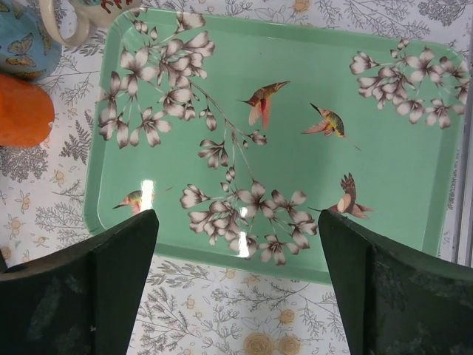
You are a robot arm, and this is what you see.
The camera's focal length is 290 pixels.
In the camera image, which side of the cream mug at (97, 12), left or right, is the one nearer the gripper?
right
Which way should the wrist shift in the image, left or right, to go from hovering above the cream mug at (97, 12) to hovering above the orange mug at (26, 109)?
left
